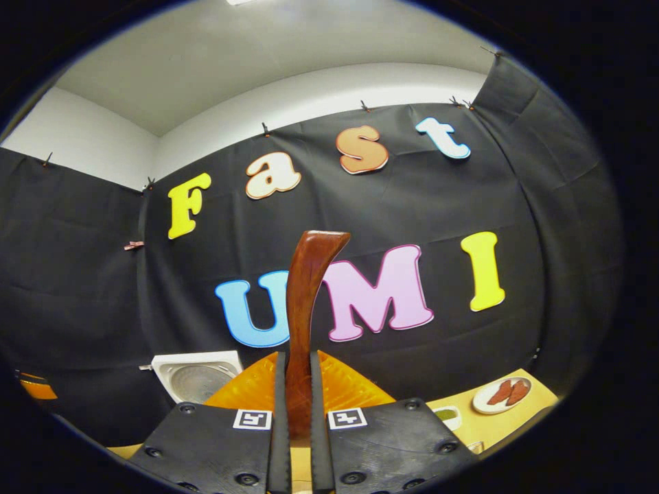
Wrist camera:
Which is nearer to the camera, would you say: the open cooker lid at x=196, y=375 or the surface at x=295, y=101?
The open cooker lid at x=196, y=375

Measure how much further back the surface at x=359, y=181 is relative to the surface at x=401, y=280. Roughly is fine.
104 millimetres

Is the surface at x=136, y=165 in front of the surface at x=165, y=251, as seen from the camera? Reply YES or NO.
NO

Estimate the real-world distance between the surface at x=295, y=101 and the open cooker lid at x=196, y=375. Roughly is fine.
1600 millimetres

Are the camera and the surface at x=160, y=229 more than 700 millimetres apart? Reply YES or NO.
YES

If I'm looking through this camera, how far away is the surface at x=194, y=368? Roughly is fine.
442 millimetres

